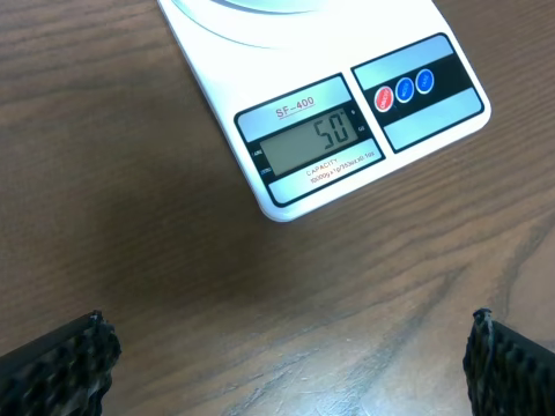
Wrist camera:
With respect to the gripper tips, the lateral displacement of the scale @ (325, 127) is 17 mm right.
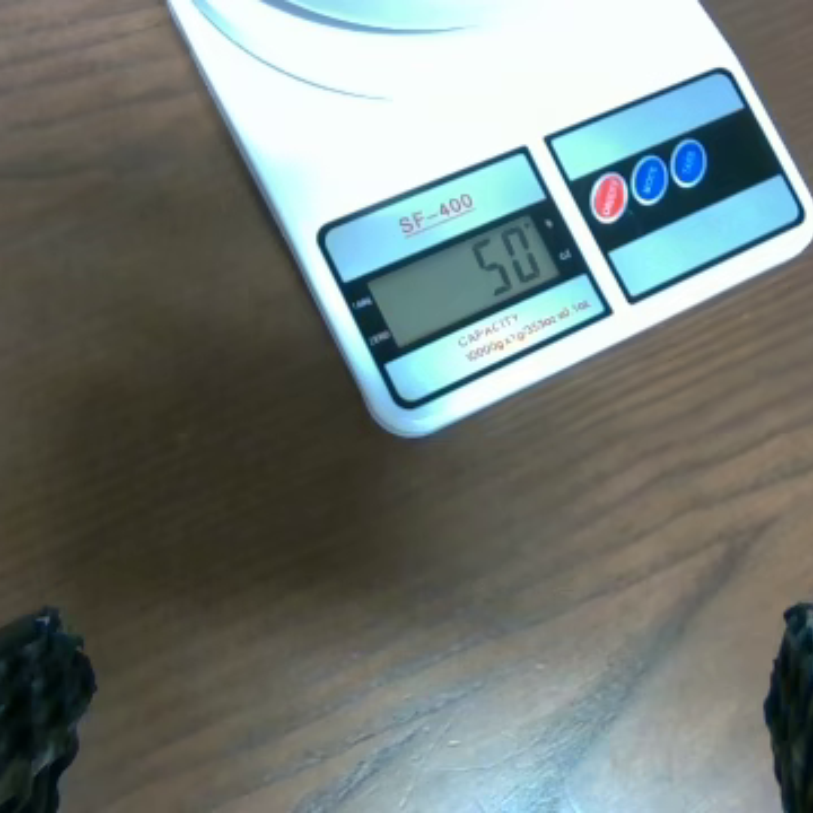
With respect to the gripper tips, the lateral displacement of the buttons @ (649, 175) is 64 mm right.
